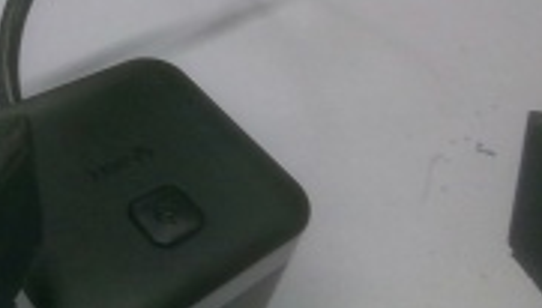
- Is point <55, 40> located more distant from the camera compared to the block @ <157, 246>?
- yes
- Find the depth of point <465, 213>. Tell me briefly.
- About 9.0 inches.
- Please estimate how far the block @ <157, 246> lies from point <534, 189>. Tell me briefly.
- ~2.5 inches
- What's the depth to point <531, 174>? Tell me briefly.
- It's 4.0 inches away.
